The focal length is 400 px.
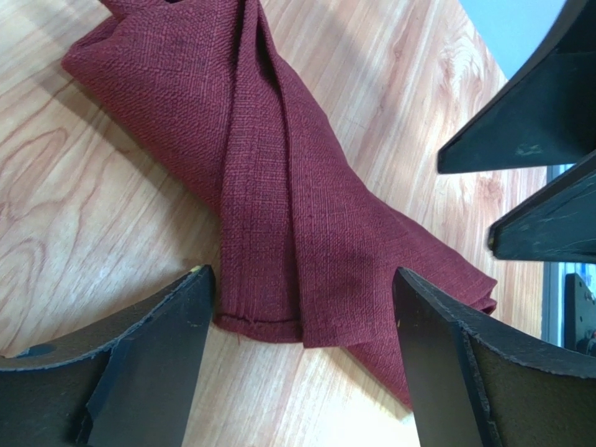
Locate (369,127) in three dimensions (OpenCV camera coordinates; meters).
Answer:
(0.043, -0.058, 0.243)

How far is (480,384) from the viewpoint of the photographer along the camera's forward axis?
0.073m

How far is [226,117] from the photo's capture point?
13.4cm

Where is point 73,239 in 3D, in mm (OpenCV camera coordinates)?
(-70, 5, 127)

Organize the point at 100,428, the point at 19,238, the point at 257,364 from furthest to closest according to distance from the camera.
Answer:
the point at 257,364
the point at 19,238
the point at 100,428

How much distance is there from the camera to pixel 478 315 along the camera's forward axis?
98 millimetres

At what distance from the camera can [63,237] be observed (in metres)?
0.125

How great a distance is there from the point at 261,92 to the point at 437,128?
200 mm

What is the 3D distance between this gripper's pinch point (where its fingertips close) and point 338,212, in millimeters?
29

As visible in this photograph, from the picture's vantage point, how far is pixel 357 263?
160mm

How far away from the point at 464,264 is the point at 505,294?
0.136 meters

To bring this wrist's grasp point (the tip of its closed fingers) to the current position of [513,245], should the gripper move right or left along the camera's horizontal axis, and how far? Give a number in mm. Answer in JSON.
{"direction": "right", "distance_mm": 70}

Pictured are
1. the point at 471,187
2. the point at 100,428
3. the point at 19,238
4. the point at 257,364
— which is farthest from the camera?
the point at 471,187

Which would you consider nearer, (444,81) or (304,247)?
(304,247)

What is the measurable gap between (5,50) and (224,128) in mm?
70

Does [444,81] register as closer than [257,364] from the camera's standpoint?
No

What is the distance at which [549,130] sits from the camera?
0.197 metres

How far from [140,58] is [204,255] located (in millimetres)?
71

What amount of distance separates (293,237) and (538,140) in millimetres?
140

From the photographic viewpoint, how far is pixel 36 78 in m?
0.129

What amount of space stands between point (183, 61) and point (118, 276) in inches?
2.85

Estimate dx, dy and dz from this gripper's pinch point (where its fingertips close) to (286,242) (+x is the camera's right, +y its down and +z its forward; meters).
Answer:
(-0.006, -0.013, 0.000)

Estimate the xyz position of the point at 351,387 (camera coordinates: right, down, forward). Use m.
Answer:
(0.025, 0.078, 0.192)

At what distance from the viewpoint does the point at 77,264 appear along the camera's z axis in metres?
0.126

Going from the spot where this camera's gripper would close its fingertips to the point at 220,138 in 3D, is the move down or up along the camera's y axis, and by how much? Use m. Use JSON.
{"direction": "up", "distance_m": 0.048}

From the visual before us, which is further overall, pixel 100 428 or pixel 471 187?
pixel 471 187

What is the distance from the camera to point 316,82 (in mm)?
219
